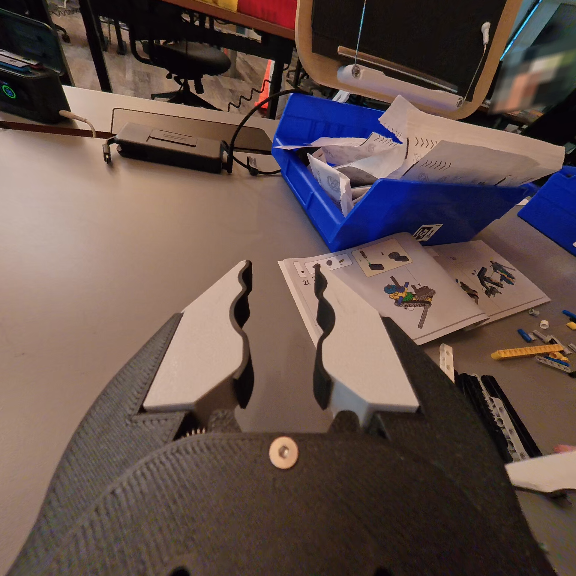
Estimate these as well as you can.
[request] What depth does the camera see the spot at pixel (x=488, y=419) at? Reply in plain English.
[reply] Its depth is about 19.3 centimeters.
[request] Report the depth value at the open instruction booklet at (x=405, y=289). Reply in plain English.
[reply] The depth is 25.3 centimeters.
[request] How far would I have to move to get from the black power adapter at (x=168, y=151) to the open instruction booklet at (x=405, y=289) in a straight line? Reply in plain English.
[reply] Looks like 33.4 centimeters.
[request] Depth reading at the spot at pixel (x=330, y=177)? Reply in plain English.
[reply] Looks like 25.9 centimeters.
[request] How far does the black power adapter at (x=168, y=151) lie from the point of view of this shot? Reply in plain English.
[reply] Looks like 31.1 centimeters.
